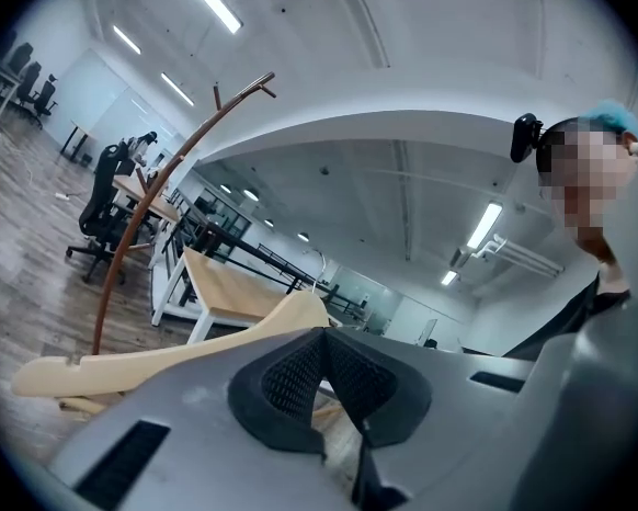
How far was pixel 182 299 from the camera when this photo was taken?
1.35m

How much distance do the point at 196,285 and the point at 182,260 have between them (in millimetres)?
510

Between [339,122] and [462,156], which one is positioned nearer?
[339,122]

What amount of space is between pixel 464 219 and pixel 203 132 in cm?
380.5

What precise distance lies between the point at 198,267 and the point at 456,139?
1.75 meters

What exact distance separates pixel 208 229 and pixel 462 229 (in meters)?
4.18

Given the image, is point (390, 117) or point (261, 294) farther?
point (261, 294)

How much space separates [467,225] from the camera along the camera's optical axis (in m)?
2.56

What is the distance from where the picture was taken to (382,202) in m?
3.50

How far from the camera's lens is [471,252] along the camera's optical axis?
7.598ft

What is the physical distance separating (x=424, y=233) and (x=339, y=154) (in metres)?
2.72

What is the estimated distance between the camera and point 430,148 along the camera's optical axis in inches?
71.61

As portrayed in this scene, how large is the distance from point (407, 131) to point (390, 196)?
2602 millimetres

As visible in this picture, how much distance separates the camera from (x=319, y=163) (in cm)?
340.6

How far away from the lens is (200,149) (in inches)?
155.30

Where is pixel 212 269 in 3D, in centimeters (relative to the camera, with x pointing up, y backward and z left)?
(-10.5, -107.7, 76.9)

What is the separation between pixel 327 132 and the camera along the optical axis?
1154 mm

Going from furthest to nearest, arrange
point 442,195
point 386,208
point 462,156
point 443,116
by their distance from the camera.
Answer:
point 386,208 → point 442,195 → point 462,156 → point 443,116

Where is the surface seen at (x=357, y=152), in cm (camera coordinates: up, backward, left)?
(183.0, -261.9, -69.7)

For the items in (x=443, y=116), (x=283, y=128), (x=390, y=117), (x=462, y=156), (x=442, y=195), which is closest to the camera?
(x=443, y=116)

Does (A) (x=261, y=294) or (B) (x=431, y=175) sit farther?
(B) (x=431, y=175)

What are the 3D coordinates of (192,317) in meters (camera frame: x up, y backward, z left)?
(-0.625, -1.364, 1.246)

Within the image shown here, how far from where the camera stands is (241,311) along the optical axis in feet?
2.53
